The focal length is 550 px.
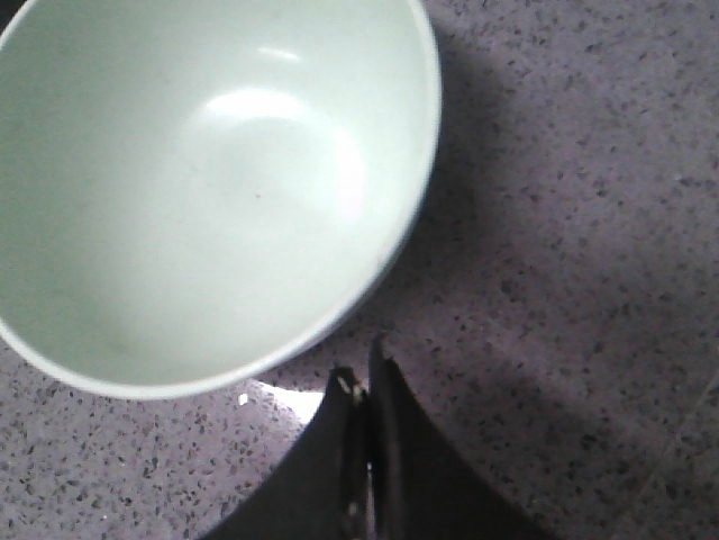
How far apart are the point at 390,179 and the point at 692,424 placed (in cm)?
10.4

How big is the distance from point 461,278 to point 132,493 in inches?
4.90

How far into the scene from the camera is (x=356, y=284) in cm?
11.2

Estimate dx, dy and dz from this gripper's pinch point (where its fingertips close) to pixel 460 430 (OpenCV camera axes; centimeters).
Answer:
(2.7, 1.8, 4.2)

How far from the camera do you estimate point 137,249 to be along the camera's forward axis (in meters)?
0.181

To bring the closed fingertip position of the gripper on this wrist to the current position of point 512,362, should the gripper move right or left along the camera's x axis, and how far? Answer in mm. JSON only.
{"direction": "right", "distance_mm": 42}

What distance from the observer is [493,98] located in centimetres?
18.0

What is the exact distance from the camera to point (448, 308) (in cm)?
16.8

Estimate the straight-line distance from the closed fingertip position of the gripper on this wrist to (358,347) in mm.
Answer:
55

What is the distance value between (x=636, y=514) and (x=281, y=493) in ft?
0.379

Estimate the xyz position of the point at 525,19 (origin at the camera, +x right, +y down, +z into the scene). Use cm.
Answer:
(5.6, -7.8, 18.5)

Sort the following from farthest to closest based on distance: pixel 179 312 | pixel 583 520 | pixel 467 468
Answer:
pixel 179 312 > pixel 583 520 > pixel 467 468

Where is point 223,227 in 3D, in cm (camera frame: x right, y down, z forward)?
(-4.5, -1.0, 18.7)

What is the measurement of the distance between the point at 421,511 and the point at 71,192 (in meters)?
0.151

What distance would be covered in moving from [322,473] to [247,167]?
5.28 inches

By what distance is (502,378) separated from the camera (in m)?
0.159

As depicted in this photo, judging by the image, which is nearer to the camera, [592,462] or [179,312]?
[592,462]

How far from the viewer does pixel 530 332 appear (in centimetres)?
16.1

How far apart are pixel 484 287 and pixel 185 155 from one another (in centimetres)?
11.0

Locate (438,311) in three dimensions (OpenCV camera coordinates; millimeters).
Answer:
(25, 16, 168)

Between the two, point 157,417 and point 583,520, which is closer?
point 583,520

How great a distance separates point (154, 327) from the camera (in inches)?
6.39

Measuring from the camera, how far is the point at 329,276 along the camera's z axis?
0.564 feet

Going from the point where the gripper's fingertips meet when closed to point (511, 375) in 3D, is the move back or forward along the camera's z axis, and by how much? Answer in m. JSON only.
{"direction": "forward", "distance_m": 0.043}

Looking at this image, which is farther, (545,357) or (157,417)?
(157,417)

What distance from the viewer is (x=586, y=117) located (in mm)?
172

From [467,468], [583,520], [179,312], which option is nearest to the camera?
[467,468]
